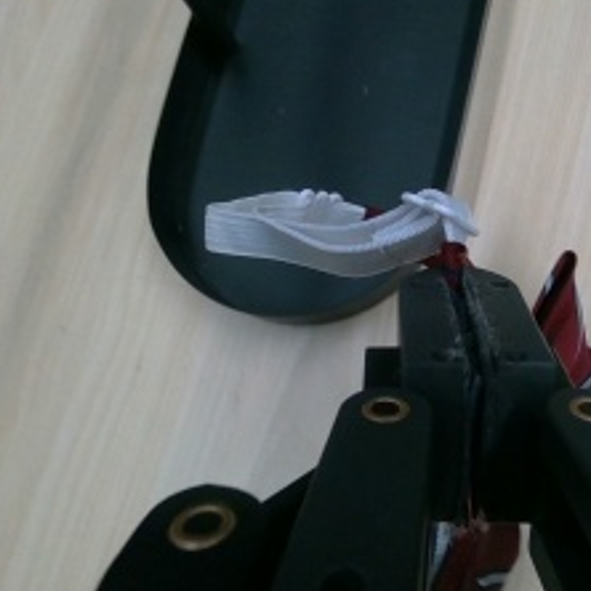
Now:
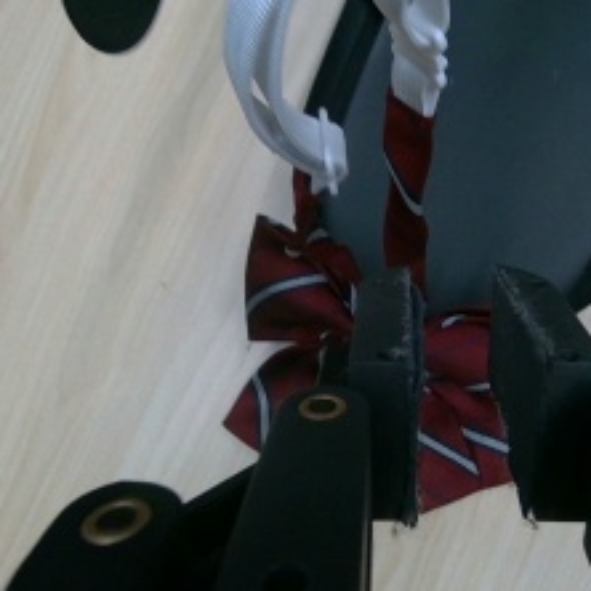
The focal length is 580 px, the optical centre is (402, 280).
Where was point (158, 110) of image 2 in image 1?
[46, 182]
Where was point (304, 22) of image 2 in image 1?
[160, 90]
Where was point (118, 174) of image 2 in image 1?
[16, 241]
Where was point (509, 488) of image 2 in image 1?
hidden
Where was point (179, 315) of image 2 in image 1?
[76, 351]
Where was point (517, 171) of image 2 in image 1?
[345, 172]
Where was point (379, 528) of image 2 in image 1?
hidden
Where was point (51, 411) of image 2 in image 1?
out of view
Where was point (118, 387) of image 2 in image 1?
[27, 426]
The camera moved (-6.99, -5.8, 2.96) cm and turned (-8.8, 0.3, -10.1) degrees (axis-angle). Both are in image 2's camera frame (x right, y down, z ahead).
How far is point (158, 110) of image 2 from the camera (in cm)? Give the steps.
Same point in image 1: (46, 182)
Lens distortion: small
Without the rotation = (46, 182) rotated by (8.8, -0.3, 10.1) degrees = (57, 21)
Disparity in x = 57 - 158 = -101 px
Pixels from centre = 57 - 402 = -345 px
Depth = (focal length * move right - pixels from centre * move ahead) / disparity = (580 * (-6.99) - (-345) * 2.96) / (-101) = (-4054.2 - (-1021.2)) / (-101) = -3033 / (-101) = 30.0 cm
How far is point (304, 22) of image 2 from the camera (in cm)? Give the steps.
Same point in image 1: (160, 90)
Lens distortion: small
Without the rotation = (160, 90) rotated by (8.8, -0.3, 10.1) degrees = (187, -59)
Disparity in x = 187 - 304 = -117 px
Pixels from centre = 187 - 402 = -215 px
Depth = (focal length * move right - pixels from centre * move ahead) / disparity = (580 * (-6.99) - (-215) * 2.96) / (-117) = (-4054.2 - (-636.4)) / (-117) = -3417.8 / (-117) = 29.2 cm
